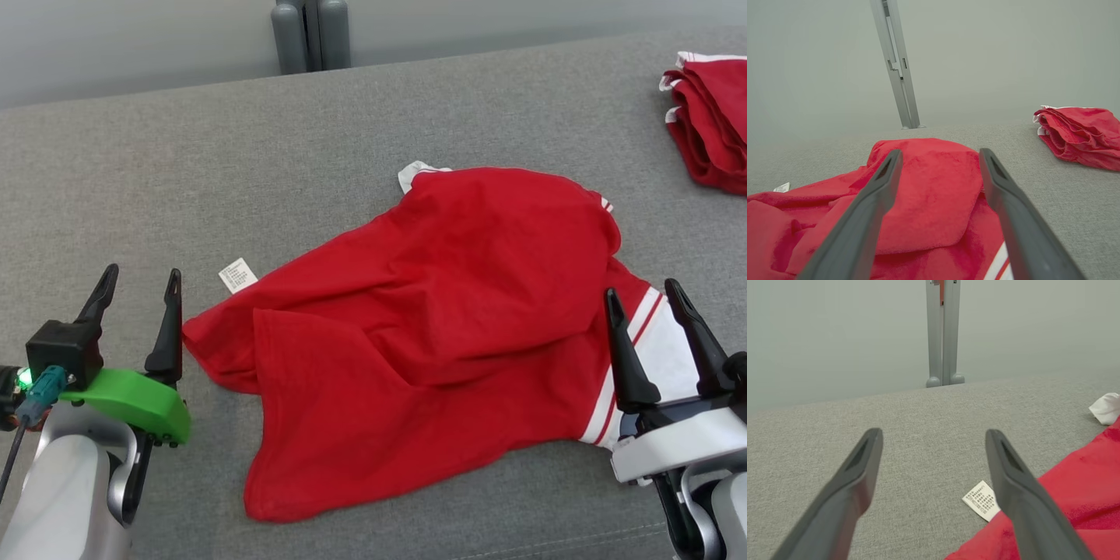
How much more remote from the camera is the spot at [769, 477] than the spot at [1081, 520] (mm)? A rough figure will do.
54
I'd like the distance from the camera to the spot at [794, 473]. Measure in mm. A rough figure will do.
239
how far between the spot at [924, 299] and the spot at [981, 388]
Measure in mm. A rough figure will do.
320
I'd like to know which is nearer the camera: the spot at [1071, 390] or the spot at [924, 299].
spot at [1071, 390]
quick q: the spot at [839, 288] under 1000mm from the cam? Write 1 for yes and 0 for no.
1
How far does the camera sit from the spot at [981, 388] (mm)? A rough figure will do.
384
